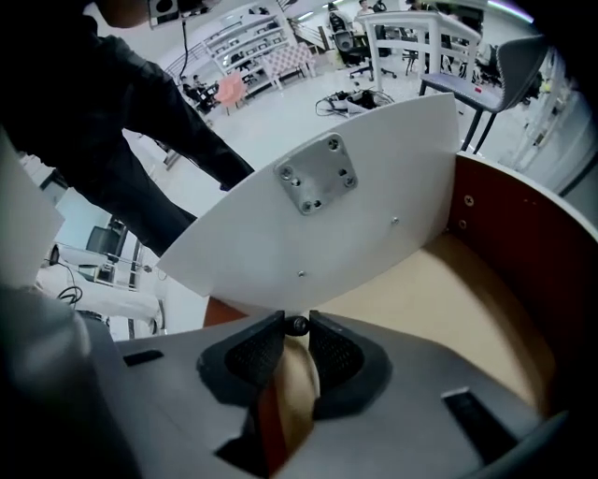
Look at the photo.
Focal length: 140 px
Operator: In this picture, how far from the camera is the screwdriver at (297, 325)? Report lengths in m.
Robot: 0.101
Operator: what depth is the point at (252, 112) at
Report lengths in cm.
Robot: 184.7
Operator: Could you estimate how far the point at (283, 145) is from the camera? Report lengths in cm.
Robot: 107.7
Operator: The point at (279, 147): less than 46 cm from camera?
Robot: No
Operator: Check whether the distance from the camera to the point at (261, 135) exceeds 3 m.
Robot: No
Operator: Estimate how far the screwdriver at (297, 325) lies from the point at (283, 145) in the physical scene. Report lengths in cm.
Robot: 132.8
